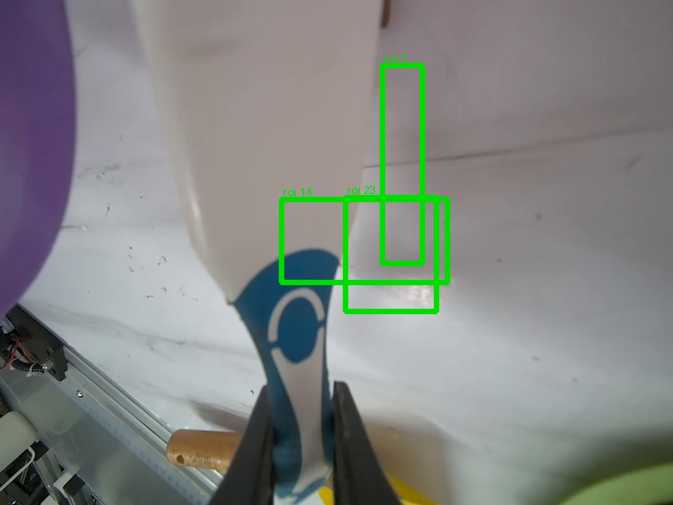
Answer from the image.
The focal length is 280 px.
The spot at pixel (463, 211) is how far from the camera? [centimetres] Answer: The depth is 9.6cm.
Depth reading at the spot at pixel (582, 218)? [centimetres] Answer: 8.8cm, roughly.
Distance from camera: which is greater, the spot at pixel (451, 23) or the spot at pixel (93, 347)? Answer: The farther one is the spot at pixel (93, 347).
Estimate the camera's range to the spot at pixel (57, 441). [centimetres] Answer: The depth is 48.2cm.
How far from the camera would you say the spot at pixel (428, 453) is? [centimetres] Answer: That's 15.2cm.
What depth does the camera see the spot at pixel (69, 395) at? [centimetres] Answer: Approximately 33.6cm.
